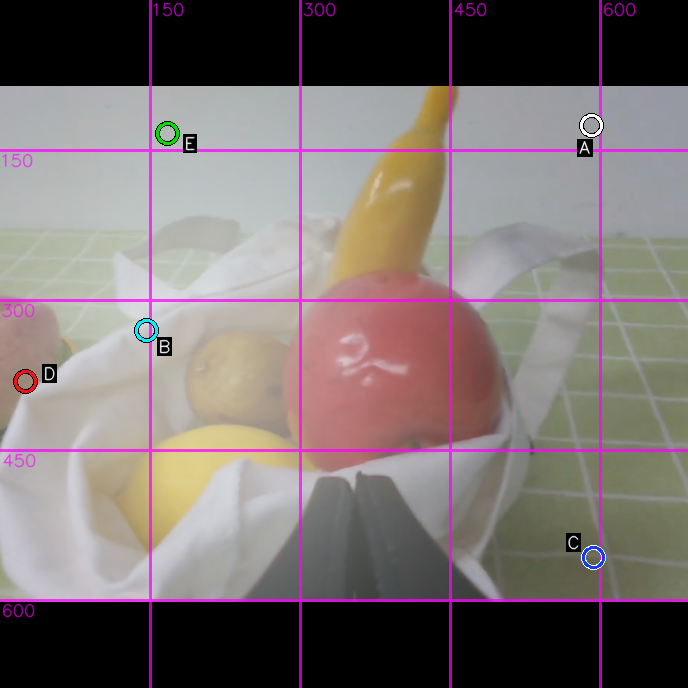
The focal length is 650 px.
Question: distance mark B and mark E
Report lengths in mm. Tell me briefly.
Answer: Mark E lies at a distance from mark B of about 332 mm.

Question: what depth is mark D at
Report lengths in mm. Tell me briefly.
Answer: Along the camera's viewing axis, mark D is 338 mm out.

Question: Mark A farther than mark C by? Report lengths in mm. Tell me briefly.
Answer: Along the optical axis, mark A is offset behind mark C by 212 mm.

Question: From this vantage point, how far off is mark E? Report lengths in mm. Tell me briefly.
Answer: Mark E lies at roughly 553 mm from the camera.

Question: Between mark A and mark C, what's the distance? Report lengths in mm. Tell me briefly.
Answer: The distance from mark A to mark C is 351 mm.

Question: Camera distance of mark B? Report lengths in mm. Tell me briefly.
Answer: The range from the camera to mark B is 277 mm.

